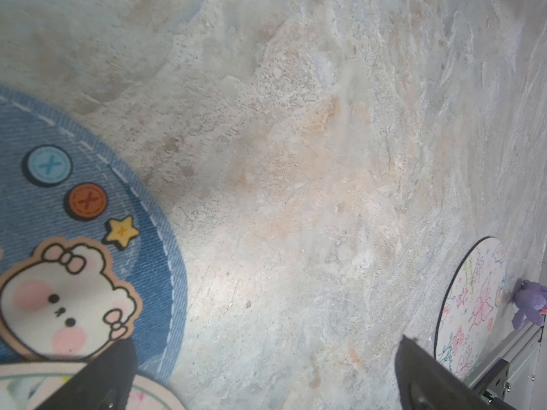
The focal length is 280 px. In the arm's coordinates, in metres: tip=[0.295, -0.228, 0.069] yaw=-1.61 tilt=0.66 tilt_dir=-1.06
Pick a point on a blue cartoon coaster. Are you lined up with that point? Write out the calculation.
Blue cartoon coaster: pixel (10, 197)
Spot straight below the gripper: (208, 276)
Gap right in the image ≈ -0.071 m
Gap up in the image ≈ 0.046 m
Image right, in the arm's axes = (cos(yaw), sin(yaw)) = (cos(-1.61), sin(-1.61)) = (-0.039, -0.999)
Image up, in the arm's axes = (-sin(yaw), cos(yaw)) = (0.999, -0.039)
Move = gap right · image right + gap up · image up = -0.071 · (-0.039, -0.999) + 0.046 · (0.999, -0.039) = (0.049, 0.069) m
New position = tip + move = (0.295, -0.228) + (0.049, 0.069) = (0.344, -0.159) m
Distance to move = √(0.049² + 0.069²) = 0.085 m
Lined up (within 0.02 m)? 0.085 ≥ 0.02, so no
